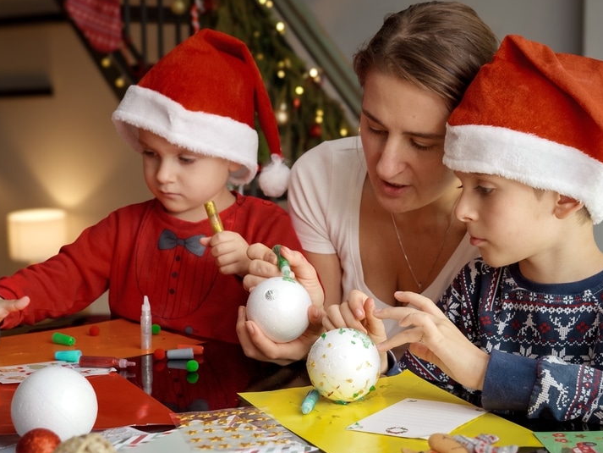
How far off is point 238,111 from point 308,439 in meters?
0.93

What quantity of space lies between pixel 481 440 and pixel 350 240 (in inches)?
35.5

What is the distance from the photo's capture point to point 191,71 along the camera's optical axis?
5.50 feet

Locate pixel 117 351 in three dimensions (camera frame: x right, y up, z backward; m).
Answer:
(-0.32, -0.22, -1.39)

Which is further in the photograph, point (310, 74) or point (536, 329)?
point (310, 74)

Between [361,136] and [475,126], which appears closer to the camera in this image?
[475,126]

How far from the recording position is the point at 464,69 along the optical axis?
1.43 meters

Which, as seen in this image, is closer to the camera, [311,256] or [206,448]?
[206,448]

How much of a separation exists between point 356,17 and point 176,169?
2.47m

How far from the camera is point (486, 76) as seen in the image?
1237 millimetres

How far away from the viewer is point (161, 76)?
5.57 ft

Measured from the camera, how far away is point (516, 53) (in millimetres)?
1239

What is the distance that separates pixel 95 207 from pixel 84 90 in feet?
2.34

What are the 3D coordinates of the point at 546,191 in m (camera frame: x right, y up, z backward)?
(0.39, 0.06, -1.27)

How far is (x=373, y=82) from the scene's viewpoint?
4.84 ft

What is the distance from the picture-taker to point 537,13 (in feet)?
11.0

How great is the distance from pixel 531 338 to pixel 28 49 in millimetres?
4447

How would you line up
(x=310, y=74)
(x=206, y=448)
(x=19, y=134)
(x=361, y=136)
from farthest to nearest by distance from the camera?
(x=19, y=134), (x=310, y=74), (x=361, y=136), (x=206, y=448)

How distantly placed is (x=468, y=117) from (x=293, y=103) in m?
2.09

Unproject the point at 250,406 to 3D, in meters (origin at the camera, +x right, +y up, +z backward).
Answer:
(-0.07, -0.25, -1.10)

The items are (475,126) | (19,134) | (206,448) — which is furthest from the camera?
(19,134)

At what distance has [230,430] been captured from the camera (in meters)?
1.00

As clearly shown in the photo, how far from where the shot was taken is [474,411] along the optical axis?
1072mm
